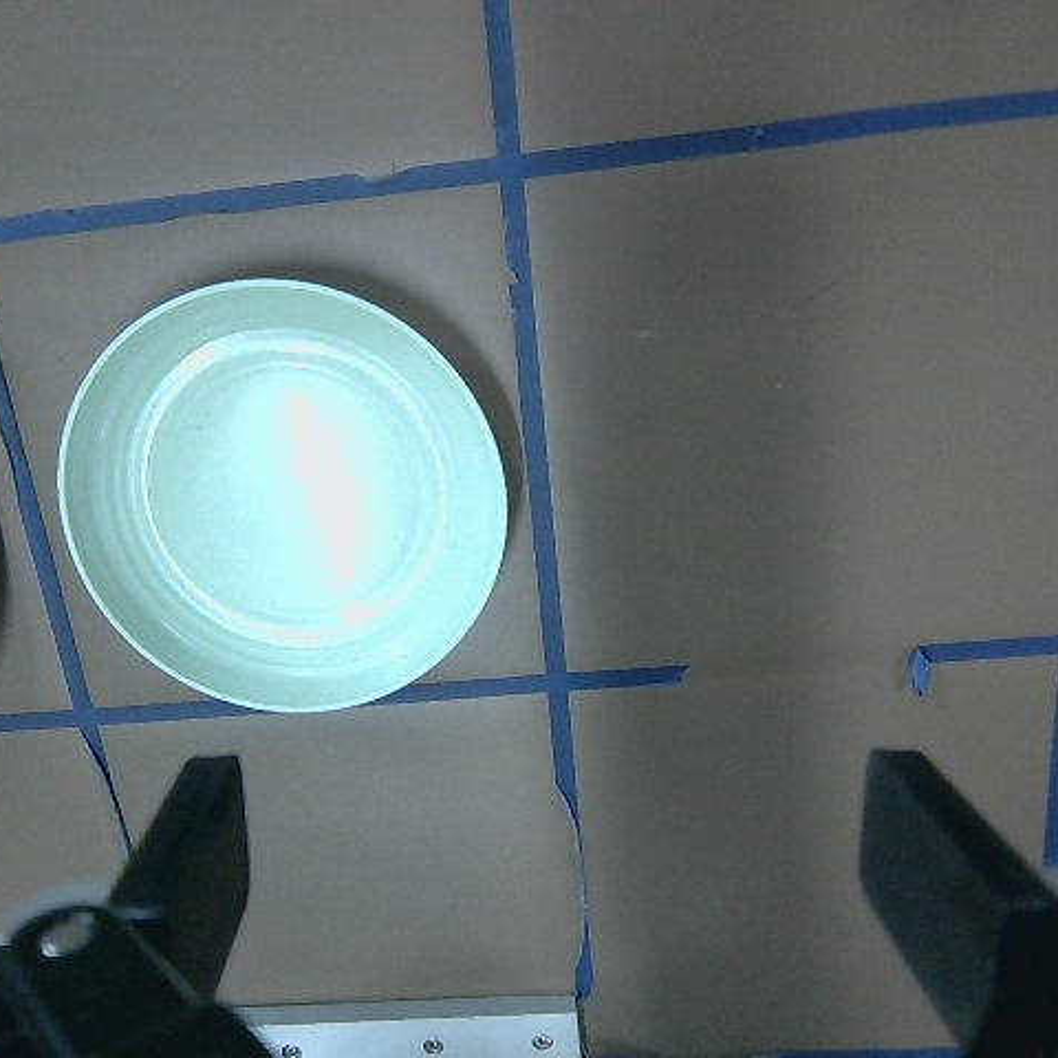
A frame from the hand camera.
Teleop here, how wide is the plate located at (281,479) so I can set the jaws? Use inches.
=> 7.7 in
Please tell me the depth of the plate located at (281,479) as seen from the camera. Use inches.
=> 18.2 in
